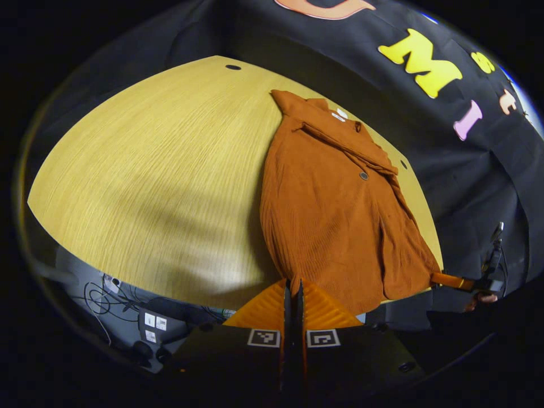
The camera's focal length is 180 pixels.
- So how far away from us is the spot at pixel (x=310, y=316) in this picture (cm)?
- 8 centimetres
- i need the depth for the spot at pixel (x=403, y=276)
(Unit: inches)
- 10 inches
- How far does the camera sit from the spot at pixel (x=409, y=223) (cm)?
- 35 centimetres
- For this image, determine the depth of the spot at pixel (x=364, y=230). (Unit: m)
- 0.26 metres
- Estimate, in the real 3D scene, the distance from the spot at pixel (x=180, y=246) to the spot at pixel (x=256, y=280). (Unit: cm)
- 9 centimetres
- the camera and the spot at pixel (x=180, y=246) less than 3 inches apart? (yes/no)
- No
